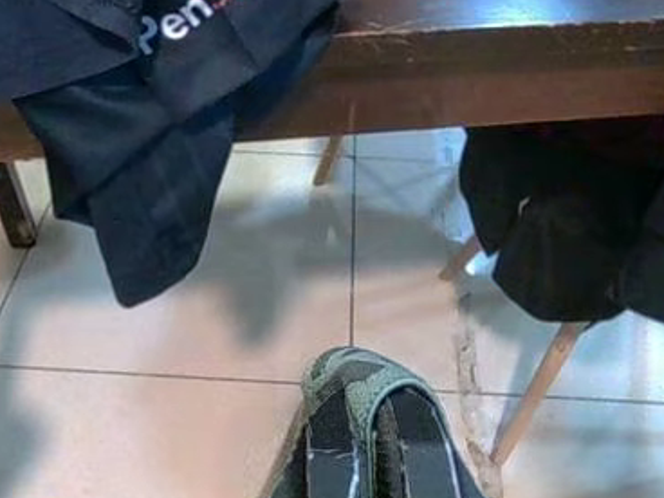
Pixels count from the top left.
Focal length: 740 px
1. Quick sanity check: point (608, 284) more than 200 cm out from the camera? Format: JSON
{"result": false}
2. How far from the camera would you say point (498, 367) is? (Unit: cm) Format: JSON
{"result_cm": 98.4}
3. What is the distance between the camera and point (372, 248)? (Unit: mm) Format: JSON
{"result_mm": 1163}
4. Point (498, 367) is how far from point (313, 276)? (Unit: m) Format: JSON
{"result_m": 0.312}
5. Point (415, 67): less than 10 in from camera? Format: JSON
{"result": false}
